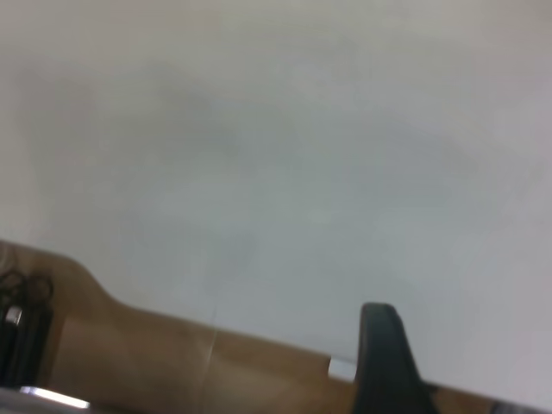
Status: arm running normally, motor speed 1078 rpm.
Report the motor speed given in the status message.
The motor speed is 1078 rpm.
how far away is the bare worktop @ (277, 147) from the camera in this shot
Use a full sentence.
The estimated depth of the bare worktop @ (277, 147) from the camera is 44 centimetres.
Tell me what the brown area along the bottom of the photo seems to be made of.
It looks like wood or a wood-effect board.
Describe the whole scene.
A large, plain pale grey surface fills most of the view, with a brown area showing beyond its edge along the bottom. Some black items, including what look like scissor handles, sit at the lower left. A dark gripper finger reaches in from the bottom, beside a small white object.
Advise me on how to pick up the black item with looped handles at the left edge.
Grip it by the looped handles and keep clear of the other end, as it looks like a pair of scissors and may be sharp.
Quick one: the spot at pixel (535, 192) nearer the lens than the spot at pixel (250, 400)? Yes or no?
yes
